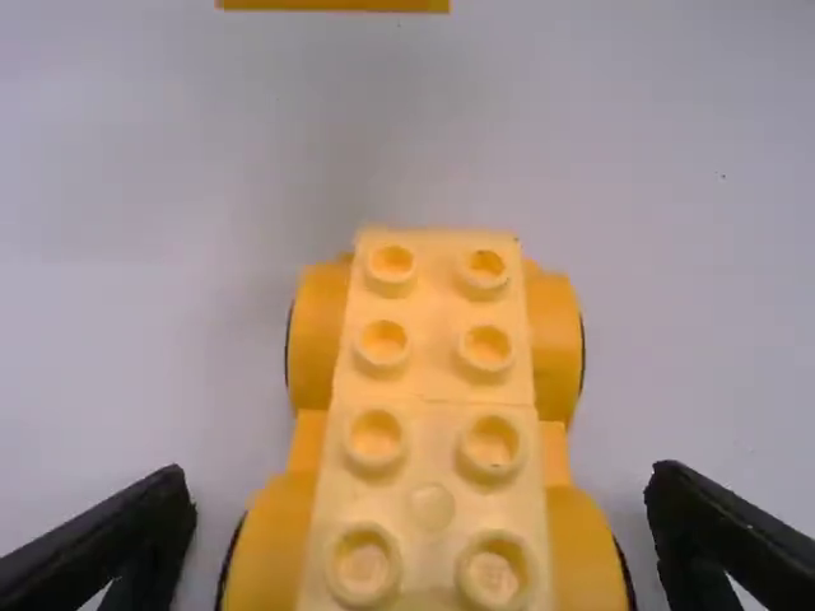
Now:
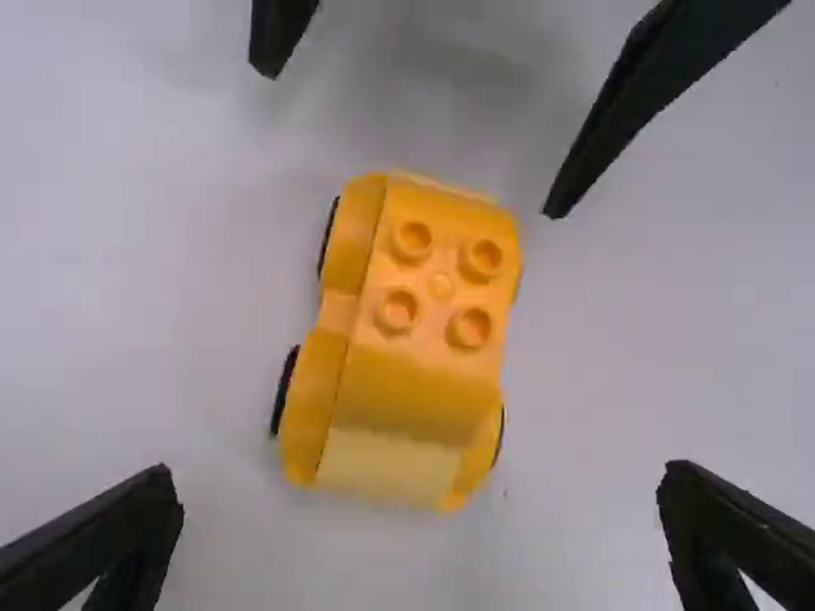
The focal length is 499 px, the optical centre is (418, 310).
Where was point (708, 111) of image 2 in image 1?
[776, 130]
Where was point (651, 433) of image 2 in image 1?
out of view
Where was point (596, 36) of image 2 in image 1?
[614, 94]
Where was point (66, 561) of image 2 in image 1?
on the gripper
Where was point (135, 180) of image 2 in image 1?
[108, 338]
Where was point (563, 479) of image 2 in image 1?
out of view
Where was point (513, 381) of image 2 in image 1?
hidden
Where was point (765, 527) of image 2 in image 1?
on the gripper
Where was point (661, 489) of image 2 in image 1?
on the gripper
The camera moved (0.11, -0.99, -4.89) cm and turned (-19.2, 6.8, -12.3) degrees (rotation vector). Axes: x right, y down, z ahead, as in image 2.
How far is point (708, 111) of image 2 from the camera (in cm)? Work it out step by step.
Same point in image 1: (776, 130)
Lens distortion: small
With the camera's turn undone = (776, 130) rotated by (19.2, -6.8, 12.3) degrees = (792, 24)
Shift in y = 24 − 111 = -87 px
Pixels from centre = 24 − 310 = -286 px
Depth = (focal length × move down − pixels from centre × move ahead) / shift = (499 × (-0.99) − (-286) × (-4.89)) / (-87) = (-494.01 − 1398.54) / (-87) = -1892.55 / (-87) = 21.8 cm
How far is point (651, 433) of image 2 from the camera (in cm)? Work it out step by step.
Same point in image 1: out of view, so can't triangulate
Estimated depth ≈ 17.5 cm
